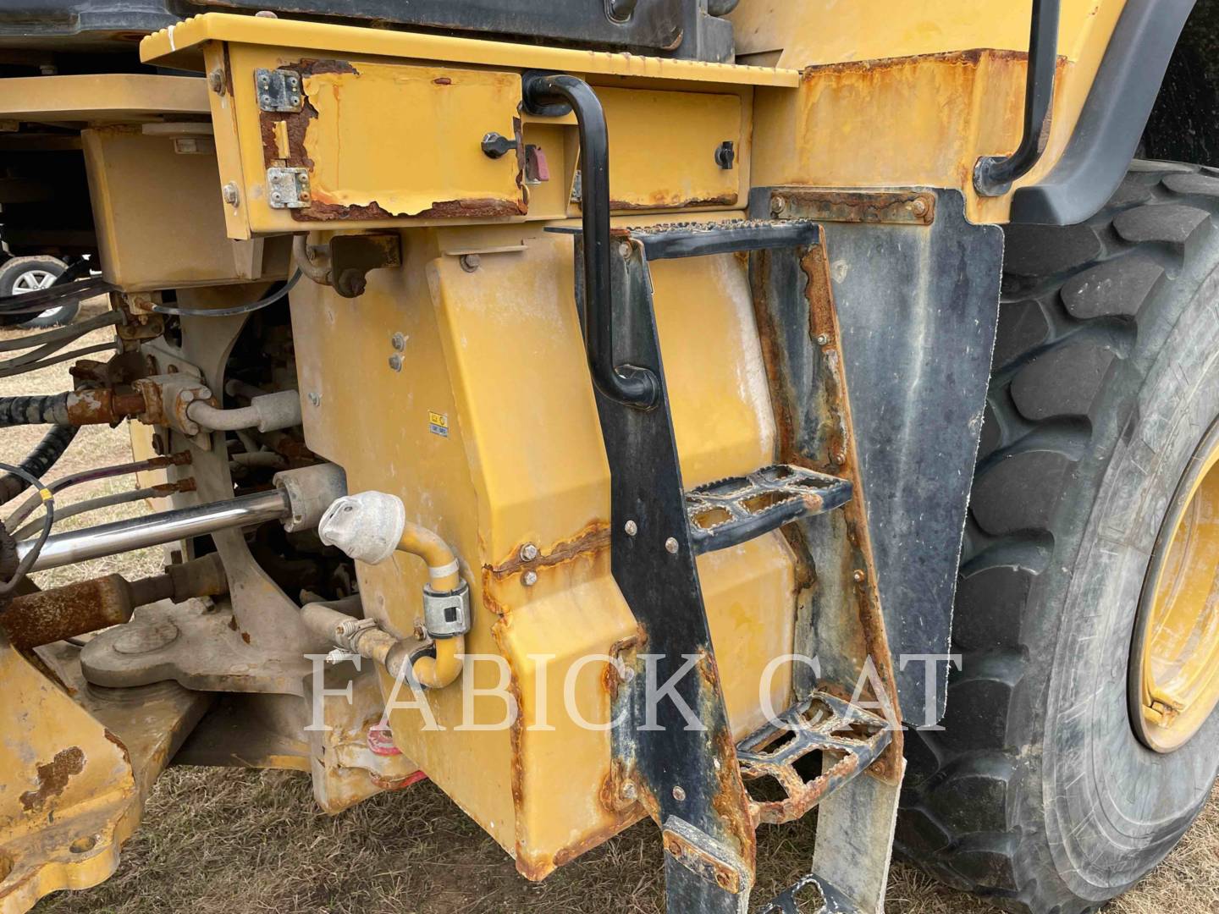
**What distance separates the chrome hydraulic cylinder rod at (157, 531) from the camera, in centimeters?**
~272 centimeters

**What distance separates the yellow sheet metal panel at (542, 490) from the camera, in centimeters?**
~244 centimeters

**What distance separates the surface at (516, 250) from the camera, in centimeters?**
~242 centimeters

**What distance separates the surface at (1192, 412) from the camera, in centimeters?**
~294 centimeters

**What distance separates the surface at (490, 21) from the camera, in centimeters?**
~239 centimeters

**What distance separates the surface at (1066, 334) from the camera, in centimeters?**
~280 centimeters

